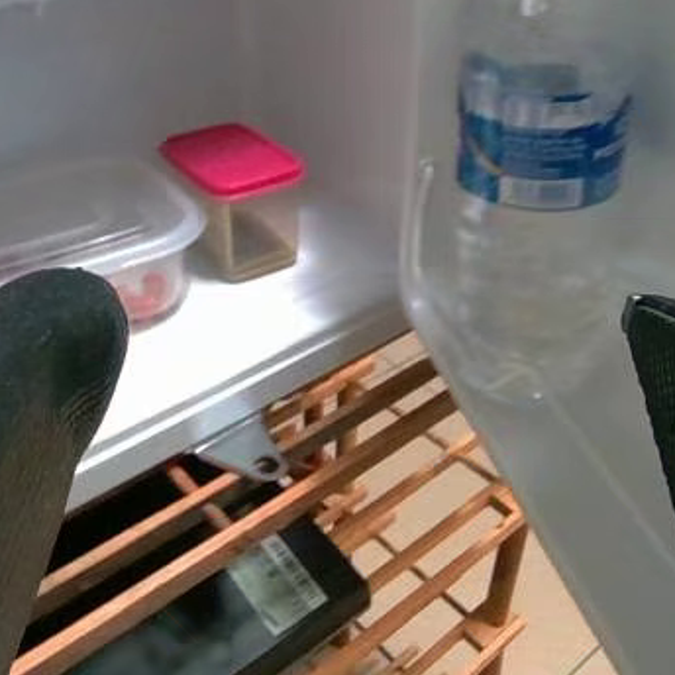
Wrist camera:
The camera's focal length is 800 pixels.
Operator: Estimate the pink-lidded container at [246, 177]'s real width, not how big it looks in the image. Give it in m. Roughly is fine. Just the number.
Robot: 0.06
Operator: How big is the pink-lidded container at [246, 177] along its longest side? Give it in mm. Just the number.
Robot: 102
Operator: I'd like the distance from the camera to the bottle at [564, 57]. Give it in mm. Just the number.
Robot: 319
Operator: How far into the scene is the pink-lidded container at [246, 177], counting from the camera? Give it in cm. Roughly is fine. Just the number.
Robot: 47
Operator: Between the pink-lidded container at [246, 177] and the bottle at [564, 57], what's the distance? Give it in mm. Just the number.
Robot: 210
